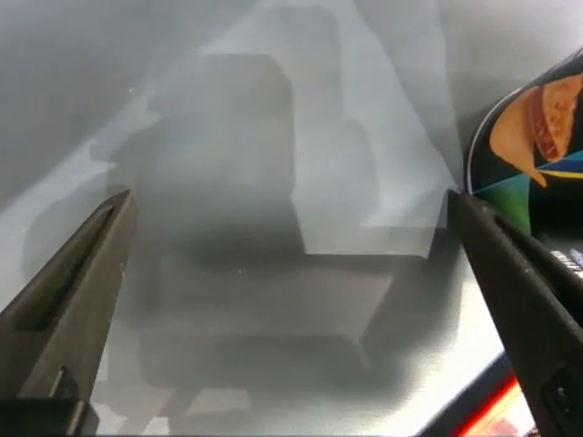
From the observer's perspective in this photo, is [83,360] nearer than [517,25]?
Yes

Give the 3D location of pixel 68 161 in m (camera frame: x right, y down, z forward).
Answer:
(-0.069, -0.017, 0.121)

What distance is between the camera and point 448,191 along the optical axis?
0.127 m

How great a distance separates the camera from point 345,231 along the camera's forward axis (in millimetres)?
121

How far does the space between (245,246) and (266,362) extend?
0.034 metres

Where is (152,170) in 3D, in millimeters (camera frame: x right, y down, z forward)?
(-42, -14, 120)

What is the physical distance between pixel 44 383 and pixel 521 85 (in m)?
0.146

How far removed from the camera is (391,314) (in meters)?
0.123

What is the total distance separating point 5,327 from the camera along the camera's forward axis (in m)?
0.071

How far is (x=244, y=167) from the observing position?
0.120 meters

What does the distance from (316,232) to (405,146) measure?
37 mm

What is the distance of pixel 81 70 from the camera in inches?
4.97

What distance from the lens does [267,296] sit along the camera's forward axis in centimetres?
11.8

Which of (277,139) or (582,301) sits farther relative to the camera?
(277,139)

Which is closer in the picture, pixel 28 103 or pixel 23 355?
pixel 23 355

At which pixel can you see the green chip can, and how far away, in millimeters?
(581, 156), 88 millimeters

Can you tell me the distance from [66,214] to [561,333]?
127mm

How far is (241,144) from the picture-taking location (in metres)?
0.121
